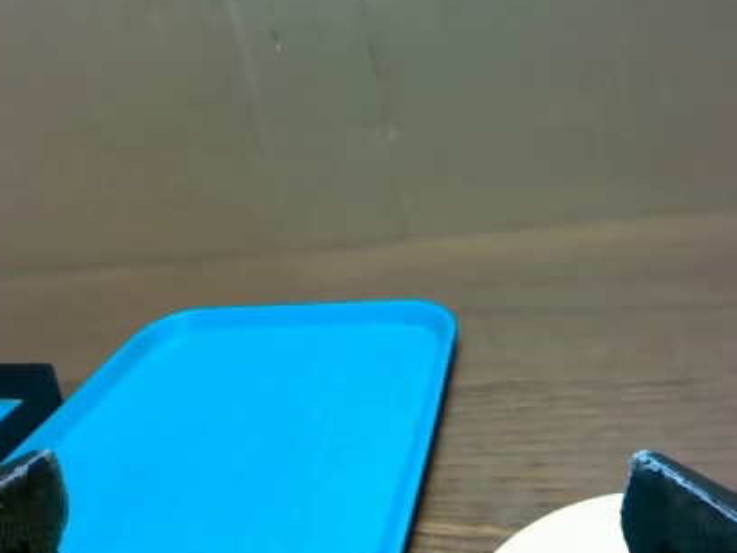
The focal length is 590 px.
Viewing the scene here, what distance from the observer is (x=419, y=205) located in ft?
2.03

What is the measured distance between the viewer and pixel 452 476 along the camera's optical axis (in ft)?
1.09

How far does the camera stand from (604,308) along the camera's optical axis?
0.45 m

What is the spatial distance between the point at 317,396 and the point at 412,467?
114mm

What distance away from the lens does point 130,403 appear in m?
0.46

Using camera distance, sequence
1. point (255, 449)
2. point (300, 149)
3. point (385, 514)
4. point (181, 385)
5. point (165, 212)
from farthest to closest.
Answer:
1. point (165, 212)
2. point (300, 149)
3. point (181, 385)
4. point (255, 449)
5. point (385, 514)

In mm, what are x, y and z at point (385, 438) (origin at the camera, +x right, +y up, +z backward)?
(10, -101, -368)

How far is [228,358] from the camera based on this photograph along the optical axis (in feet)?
1.61

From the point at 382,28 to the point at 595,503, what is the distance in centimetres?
44.9

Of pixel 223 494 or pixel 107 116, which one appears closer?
pixel 223 494

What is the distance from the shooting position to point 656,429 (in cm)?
33.3

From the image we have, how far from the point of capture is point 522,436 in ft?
1.15

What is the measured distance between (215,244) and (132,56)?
23.2cm

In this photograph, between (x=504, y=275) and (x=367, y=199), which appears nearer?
(x=504, y=275)

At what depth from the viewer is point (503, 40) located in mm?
527

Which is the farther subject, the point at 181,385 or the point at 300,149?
the point at 300,149

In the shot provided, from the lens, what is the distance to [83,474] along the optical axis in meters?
0.39

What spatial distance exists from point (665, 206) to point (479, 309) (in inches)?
8.66

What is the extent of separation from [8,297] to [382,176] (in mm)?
528

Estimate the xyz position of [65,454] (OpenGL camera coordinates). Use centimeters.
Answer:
(-22.2, -13.0, -41.9)

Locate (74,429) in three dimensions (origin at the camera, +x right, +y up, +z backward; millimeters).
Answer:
(-227, -118, -443)

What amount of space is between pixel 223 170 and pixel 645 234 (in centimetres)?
44.4

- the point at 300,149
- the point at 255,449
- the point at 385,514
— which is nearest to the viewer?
the point at 385,514
